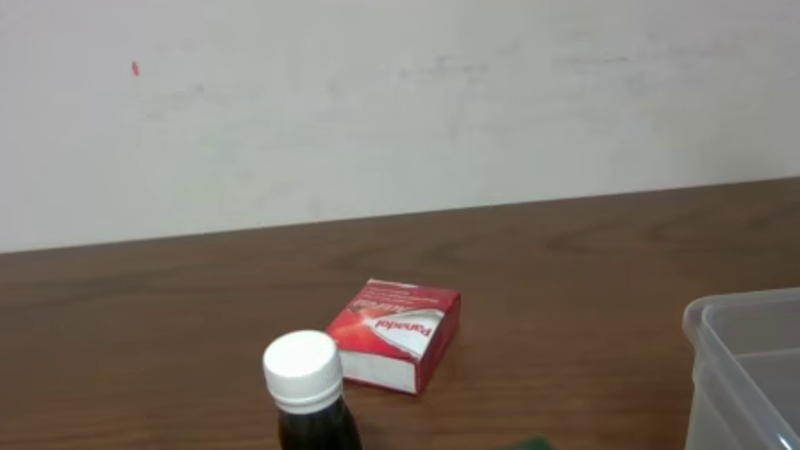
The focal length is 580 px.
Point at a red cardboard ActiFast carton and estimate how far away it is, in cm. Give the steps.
Position in the image: (393, 327)
Edges: (335, 320), (446, 345)
Span in the image = √((446 − 335)² + (345 − 320)²) = 114 px
Real span ≈ 7.6 cm
Distance from the camera = focal length × real span / span in the image = 580 × 7.6 / 114 = 38.7 cm
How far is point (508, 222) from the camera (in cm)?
58.6
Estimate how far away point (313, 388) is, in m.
0.222
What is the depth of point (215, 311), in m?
0.476
